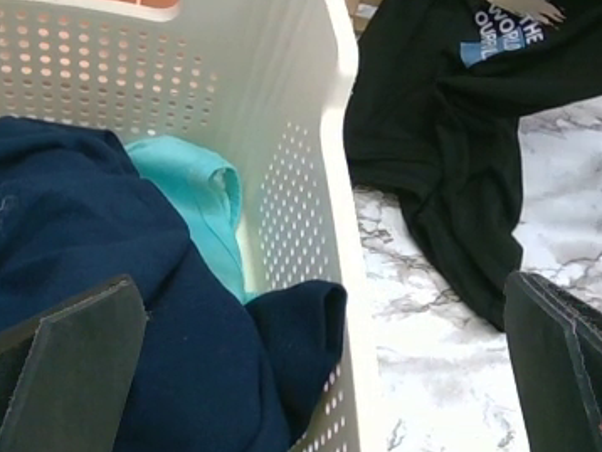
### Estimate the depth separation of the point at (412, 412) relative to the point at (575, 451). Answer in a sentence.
Along the optical axis, the point at (412, 412) is offset behind the point at (575, 451) by 32.2 cm.

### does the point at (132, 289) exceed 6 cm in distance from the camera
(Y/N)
Y

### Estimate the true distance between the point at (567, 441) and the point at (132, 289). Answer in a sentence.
The point at (567, 441) and the point at (132, 289) sit about 9.1 cm from each other.

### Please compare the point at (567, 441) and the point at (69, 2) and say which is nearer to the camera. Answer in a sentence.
Looking at the point at (567, 441) and the point at (69, 2), the camera sits closer to the point at (567, 441).

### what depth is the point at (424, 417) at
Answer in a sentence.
The point at (424, 417) is at a depth of 42.4 cm.

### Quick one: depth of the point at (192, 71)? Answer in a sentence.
Measured from the camera, the point at (192, 71) is 38.9 cm away.

